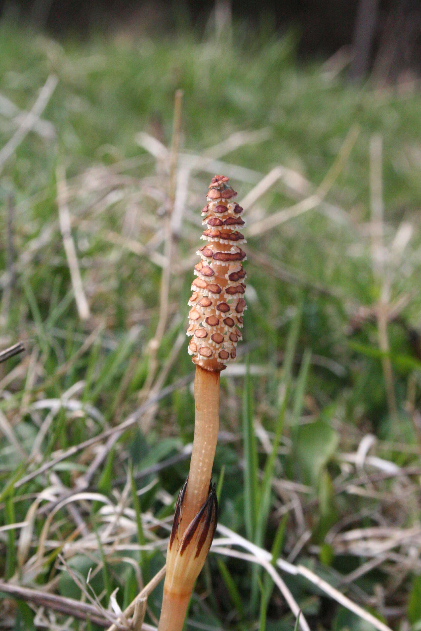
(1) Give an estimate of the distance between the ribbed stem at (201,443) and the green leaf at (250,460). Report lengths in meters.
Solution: 0.043
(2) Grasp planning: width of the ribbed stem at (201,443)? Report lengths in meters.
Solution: 0.003
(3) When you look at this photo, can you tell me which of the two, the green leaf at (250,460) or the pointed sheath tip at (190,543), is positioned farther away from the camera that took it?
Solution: green leaf
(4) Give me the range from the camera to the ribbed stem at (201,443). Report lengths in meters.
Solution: 0.134
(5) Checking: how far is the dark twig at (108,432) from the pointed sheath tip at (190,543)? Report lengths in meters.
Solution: 0.048
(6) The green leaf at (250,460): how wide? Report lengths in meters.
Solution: 0.002
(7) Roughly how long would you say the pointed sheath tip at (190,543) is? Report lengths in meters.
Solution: 0.017
